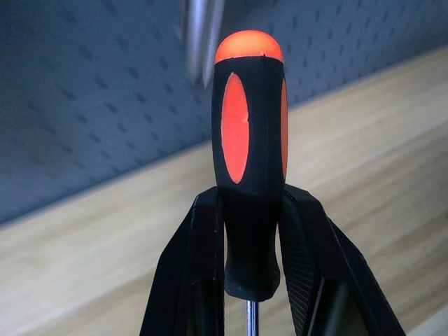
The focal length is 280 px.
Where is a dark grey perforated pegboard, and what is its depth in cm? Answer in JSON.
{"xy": [99, 101], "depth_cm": 22.1}
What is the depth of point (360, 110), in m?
0.32
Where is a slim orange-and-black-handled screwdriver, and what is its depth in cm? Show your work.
Location: (240, 196)
Edges: (272, 37), (272, 296)
Apparent size = 296 − 37 = 259 px
Actual size ≈ 8.9 cm
Distance = focal length × actual size / apparent size = 280 × 8.9 / 259 = 9.6 cm
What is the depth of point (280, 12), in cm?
23.6
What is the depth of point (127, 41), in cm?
19.3
